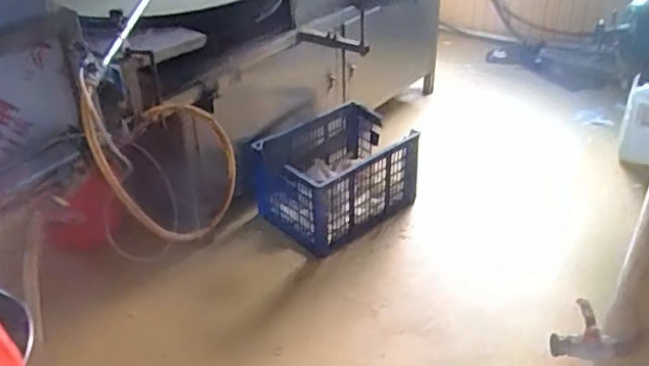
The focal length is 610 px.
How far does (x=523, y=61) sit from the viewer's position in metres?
2.541

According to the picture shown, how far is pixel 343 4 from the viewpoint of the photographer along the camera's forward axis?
161.5cm

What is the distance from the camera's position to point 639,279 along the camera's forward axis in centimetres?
119.3

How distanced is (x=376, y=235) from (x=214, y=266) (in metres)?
0.502

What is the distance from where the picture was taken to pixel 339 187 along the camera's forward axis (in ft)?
5.654

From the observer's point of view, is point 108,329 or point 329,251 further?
point 329,251

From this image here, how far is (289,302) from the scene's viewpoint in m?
1.714

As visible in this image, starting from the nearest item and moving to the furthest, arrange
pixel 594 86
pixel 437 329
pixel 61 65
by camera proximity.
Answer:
pixel 61 65
pixel 437 329
pixel 594 86

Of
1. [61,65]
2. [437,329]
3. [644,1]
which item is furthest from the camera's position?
[644,1]

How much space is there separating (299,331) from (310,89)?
85.8cm

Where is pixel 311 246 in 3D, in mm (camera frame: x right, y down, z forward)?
(-42, 199, 1914)

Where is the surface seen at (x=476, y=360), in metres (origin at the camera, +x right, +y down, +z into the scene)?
(0.360, 0.420, 1.434)

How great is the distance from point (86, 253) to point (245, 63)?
0.783m

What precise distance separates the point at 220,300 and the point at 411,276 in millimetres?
547

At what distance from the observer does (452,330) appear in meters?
1.532

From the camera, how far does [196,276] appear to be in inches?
69.92

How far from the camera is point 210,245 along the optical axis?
6.012 feet

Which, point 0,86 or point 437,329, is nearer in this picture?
point 0,86

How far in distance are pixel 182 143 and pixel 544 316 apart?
1.031 metres

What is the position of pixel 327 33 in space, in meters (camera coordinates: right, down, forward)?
(0.010, -0.424, 1.723)

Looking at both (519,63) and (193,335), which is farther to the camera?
(519,63)

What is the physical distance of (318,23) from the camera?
5.632 ft

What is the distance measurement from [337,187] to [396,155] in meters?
0.204
